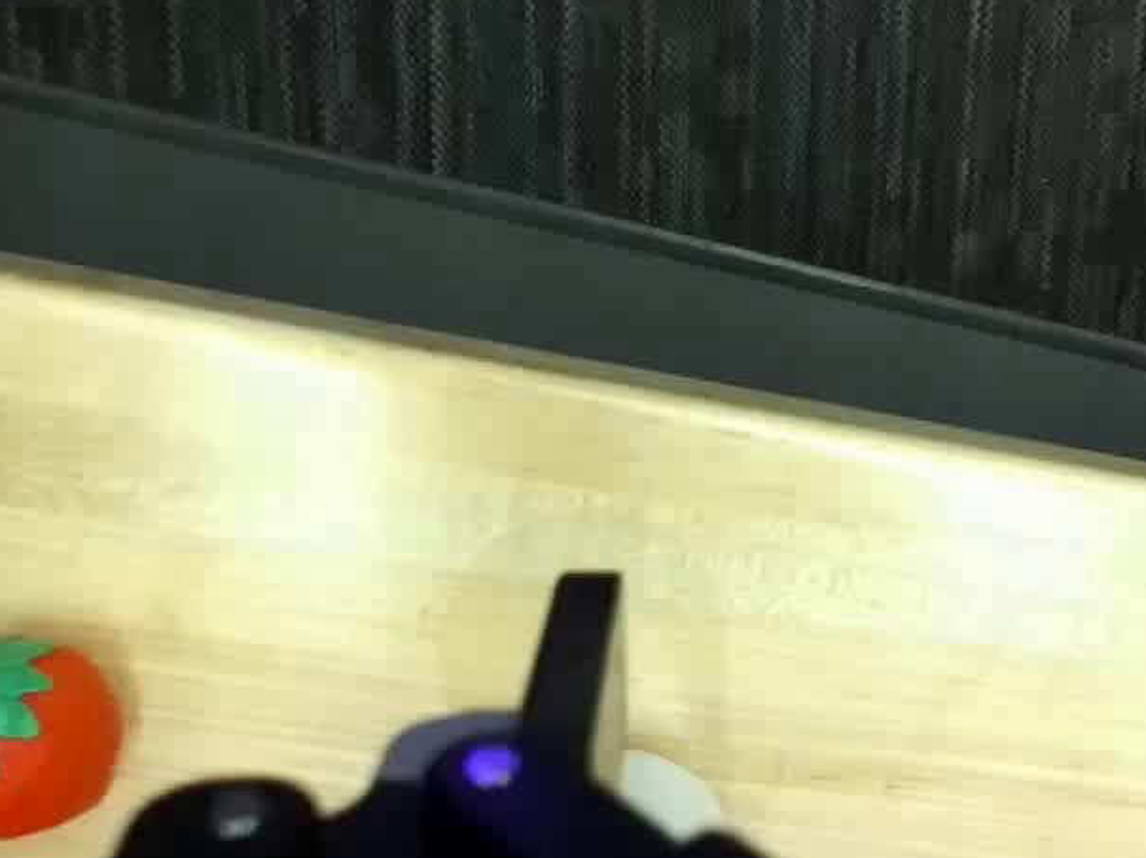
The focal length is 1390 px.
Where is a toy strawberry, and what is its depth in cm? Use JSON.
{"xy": [14, 739], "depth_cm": 32.2}
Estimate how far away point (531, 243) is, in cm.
131.0
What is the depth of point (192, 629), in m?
0.352
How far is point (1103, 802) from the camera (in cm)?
41.4
